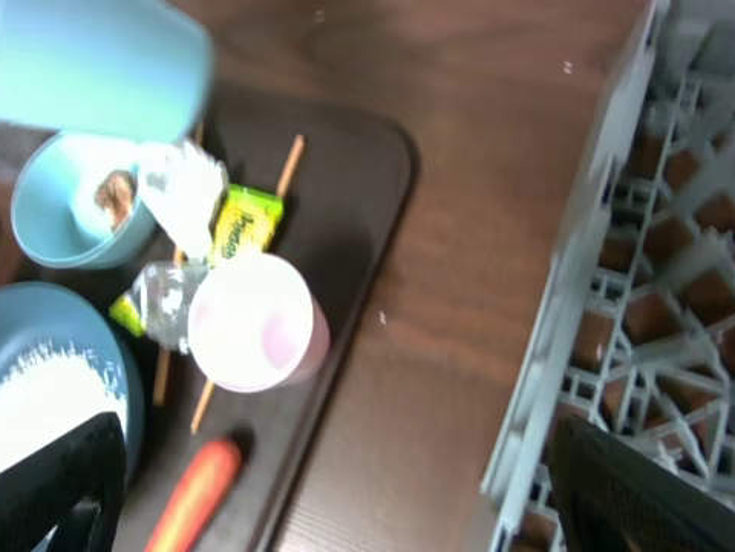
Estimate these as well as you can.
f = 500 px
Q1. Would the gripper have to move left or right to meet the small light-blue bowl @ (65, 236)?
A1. Left

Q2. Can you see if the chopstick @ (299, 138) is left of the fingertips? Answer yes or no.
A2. Yes

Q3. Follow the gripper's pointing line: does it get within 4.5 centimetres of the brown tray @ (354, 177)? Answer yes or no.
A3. Yes

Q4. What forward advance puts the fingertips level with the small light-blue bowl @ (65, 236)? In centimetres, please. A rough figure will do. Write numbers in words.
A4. Thirty-three centimetres

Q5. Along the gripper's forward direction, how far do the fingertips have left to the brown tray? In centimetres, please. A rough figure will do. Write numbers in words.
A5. Thirty-two centimetres

